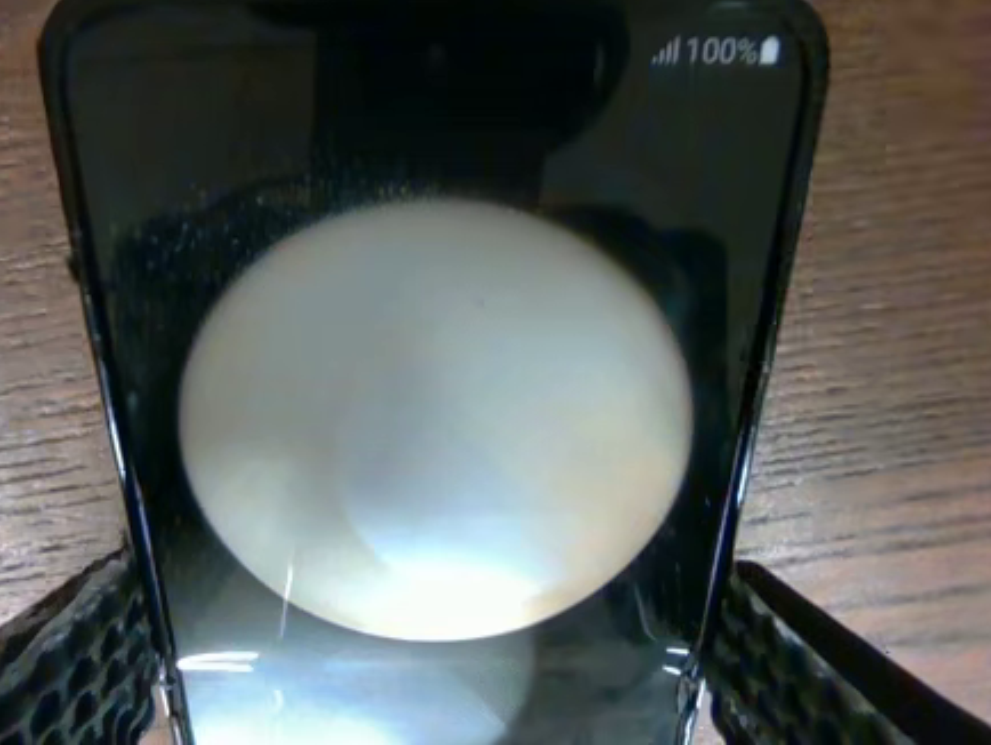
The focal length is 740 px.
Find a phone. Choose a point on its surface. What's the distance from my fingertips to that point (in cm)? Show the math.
Where the fingertips would meet: at (442, 597), depth ≈ 9.5 cm
Phone: at (277, 97), depth ≈ 6.9 cm
Ahead = object depth - fingertip depth = 6.9 - 9.5 = -2.6 cm
Right of the fingertips ≈ -1.5 cm
Down from the fingertips ≈ -5.6 cm
Total distance = √(ahead² + right² + down²) = √((-2.6)² + (-1.5)² + (-5.6)²) = 6.4 cm
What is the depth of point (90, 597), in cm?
7.8
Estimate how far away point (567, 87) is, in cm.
7.0
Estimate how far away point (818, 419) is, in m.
0.10
